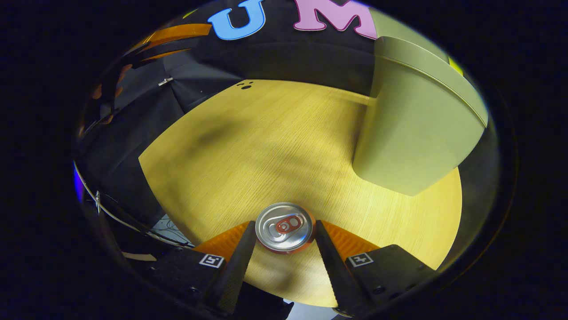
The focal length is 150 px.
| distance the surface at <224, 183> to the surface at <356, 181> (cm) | 26.3 |
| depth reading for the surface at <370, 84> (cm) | 38.4 |
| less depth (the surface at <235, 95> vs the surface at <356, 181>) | surface at <356, 181> |
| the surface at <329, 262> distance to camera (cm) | 7.8 |
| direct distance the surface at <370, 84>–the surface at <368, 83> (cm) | 1.2 |
